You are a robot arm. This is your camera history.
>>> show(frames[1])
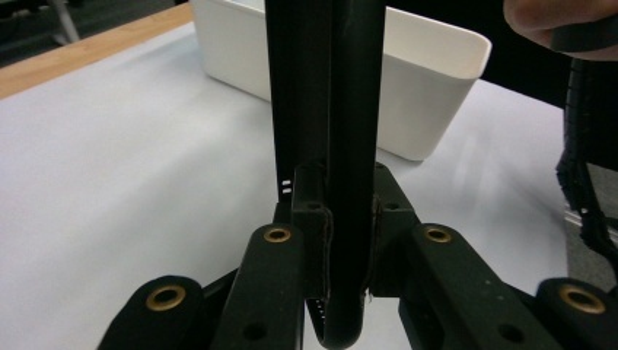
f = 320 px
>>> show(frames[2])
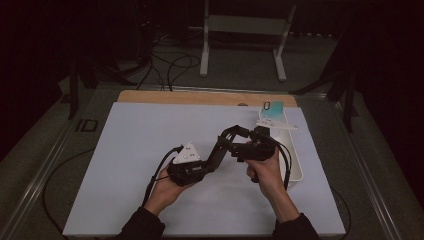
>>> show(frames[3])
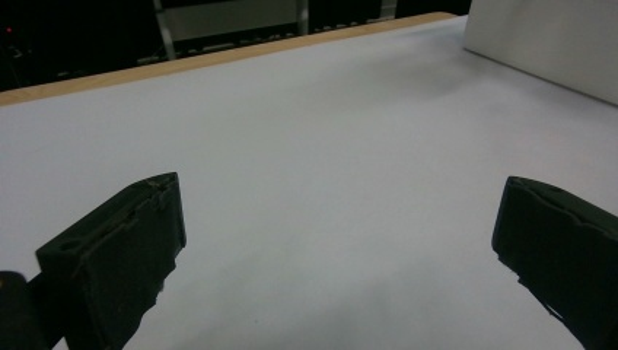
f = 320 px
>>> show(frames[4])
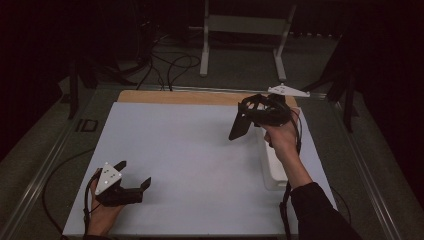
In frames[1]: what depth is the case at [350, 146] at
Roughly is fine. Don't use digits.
Three inches.

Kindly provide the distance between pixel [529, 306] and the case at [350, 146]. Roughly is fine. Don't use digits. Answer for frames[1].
Two inches.

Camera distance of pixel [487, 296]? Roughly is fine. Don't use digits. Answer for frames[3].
Seven inches.

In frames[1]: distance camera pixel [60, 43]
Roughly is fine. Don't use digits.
Fifty-nine inches.

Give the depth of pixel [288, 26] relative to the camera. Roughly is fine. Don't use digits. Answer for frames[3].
Seventy-two inches.

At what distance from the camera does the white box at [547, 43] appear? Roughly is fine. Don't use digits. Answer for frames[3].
Fourteen inches.

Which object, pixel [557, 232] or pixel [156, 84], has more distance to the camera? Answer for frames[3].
Pixel [156, 84].

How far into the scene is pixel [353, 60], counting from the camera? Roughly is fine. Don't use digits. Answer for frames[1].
Three inches.

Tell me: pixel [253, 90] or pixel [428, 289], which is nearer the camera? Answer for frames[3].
Pixel [428, 289].

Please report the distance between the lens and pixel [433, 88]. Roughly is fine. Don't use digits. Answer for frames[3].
Fourteen inches.

